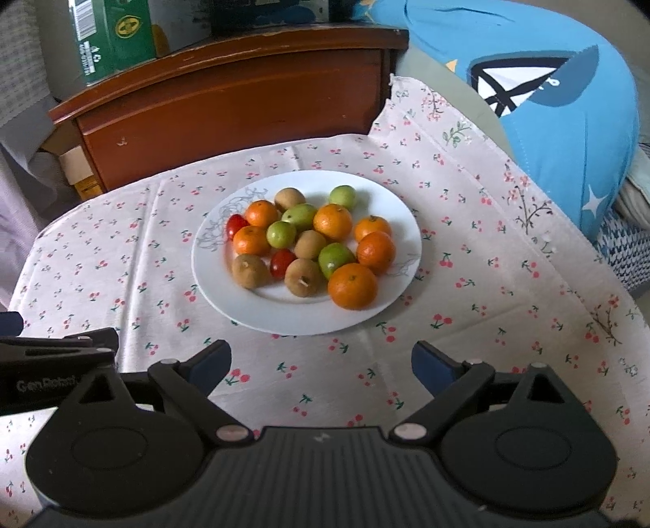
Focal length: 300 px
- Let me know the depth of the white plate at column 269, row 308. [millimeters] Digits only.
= 222
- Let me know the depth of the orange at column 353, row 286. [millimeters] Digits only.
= 199
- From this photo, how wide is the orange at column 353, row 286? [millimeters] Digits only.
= 35
